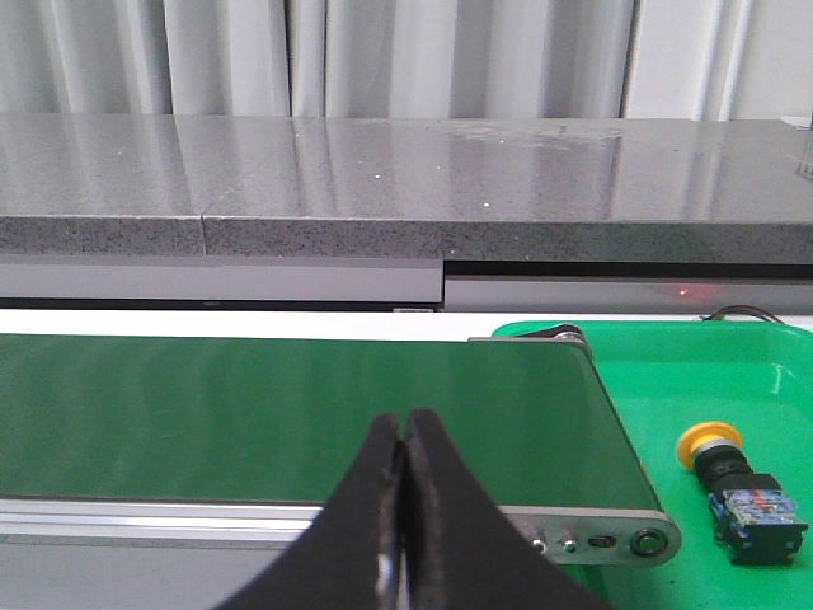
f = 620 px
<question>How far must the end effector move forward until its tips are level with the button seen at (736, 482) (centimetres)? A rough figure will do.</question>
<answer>approximately 19 cm</answer>
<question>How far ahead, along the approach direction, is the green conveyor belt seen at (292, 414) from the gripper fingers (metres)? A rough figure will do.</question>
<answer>approximately 0.19 m</answer>
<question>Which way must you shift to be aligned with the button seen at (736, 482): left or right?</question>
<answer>right</answer>
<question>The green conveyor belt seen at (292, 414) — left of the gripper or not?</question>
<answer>yep</answer>
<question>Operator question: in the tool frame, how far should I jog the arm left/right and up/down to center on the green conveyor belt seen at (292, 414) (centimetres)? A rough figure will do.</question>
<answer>6 cm left, then 11 cm down</answer>
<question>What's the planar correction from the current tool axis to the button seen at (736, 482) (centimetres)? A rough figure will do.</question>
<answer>18 cm right, then 15 cm down</answer>
